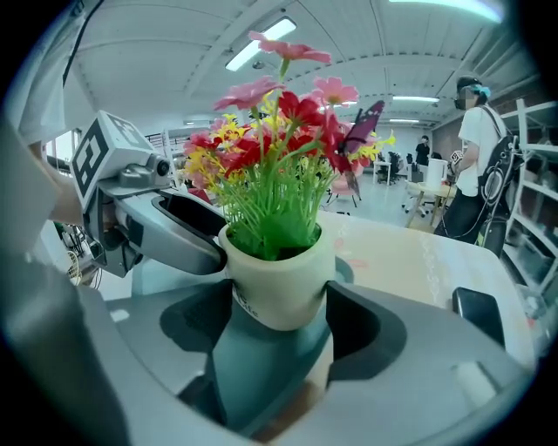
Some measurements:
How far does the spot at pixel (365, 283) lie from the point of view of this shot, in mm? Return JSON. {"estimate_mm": 138}
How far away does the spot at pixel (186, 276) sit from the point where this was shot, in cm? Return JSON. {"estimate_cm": 17.9}
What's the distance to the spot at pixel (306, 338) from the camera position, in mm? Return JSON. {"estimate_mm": 96}
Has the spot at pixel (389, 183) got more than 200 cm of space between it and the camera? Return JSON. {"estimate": true}
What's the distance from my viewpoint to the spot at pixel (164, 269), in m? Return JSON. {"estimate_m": 0.193}
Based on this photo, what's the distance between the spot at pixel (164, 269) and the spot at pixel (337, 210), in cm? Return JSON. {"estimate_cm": 245.7}
